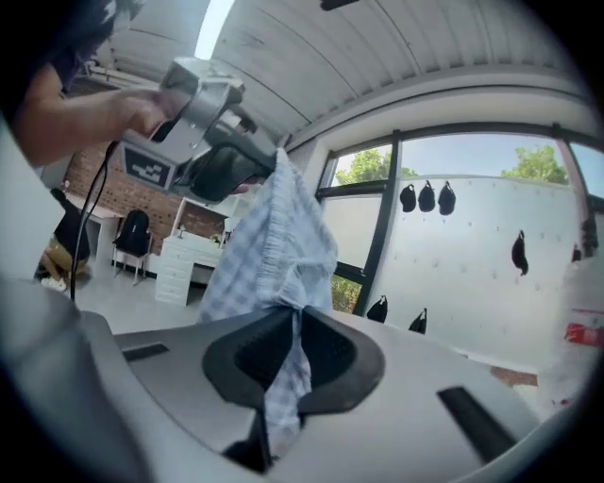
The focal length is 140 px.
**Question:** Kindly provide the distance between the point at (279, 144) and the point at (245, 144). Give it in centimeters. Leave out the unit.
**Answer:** 248.3

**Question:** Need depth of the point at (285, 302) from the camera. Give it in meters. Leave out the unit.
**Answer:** 0.103

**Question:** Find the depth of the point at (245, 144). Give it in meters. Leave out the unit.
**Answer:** 0.136

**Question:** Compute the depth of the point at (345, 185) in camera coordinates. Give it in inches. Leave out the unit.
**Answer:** 57.9

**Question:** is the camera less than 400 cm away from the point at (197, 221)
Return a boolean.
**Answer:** True

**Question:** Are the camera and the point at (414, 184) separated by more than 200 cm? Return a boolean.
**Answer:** False

